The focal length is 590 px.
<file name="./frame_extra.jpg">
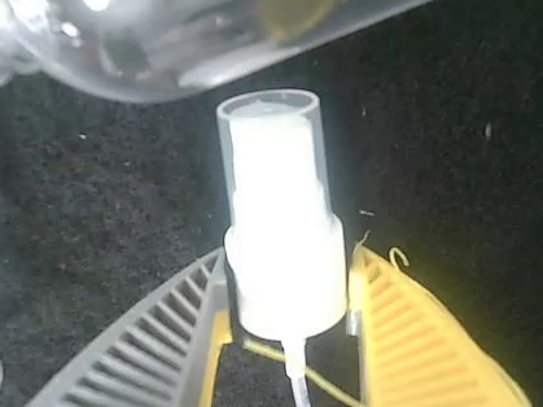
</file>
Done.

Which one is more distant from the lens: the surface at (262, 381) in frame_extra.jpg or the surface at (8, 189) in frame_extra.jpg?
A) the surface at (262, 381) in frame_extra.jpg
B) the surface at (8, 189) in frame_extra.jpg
A)
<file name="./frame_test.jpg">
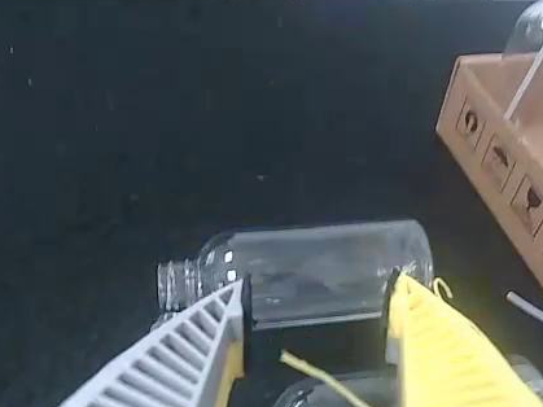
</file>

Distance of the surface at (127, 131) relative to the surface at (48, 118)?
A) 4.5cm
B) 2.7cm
A)
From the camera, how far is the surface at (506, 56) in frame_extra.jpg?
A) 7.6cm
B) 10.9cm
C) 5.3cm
B)
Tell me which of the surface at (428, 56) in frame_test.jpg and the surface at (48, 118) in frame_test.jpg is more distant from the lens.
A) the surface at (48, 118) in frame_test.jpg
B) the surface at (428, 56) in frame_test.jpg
B)
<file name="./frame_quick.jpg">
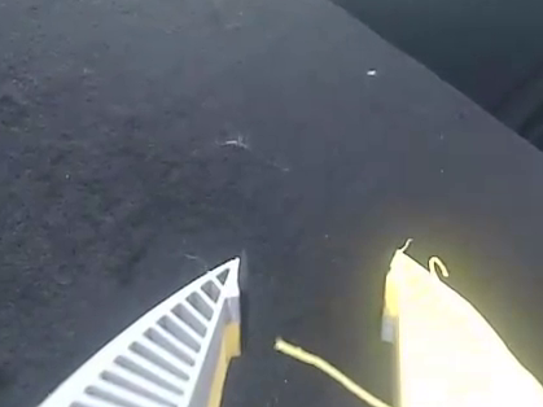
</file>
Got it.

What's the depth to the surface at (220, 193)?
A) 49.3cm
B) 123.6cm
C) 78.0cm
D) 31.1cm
D)
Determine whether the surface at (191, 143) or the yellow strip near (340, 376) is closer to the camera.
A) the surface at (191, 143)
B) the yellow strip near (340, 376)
B)
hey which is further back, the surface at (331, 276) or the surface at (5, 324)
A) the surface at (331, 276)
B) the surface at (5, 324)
A)
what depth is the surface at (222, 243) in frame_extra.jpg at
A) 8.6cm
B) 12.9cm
B)
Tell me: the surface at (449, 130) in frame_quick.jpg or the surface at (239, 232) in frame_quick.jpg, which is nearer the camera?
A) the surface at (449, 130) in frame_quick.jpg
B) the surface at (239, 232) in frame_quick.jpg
B)
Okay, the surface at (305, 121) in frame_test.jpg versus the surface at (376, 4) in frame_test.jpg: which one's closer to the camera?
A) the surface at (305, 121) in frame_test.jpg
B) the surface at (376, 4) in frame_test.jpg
A)
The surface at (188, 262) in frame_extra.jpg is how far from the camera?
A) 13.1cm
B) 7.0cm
A)
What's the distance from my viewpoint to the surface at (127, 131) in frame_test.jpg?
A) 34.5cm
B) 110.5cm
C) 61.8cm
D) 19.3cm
A)
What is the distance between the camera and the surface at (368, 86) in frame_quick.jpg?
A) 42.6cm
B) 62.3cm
A)
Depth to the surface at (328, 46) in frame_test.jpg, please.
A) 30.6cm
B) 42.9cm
B)
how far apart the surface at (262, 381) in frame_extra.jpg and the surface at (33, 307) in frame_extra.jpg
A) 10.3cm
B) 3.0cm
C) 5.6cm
C)
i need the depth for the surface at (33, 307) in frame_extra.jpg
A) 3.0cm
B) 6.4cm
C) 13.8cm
C)
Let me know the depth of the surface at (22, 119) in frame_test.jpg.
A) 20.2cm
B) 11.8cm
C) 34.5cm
C)
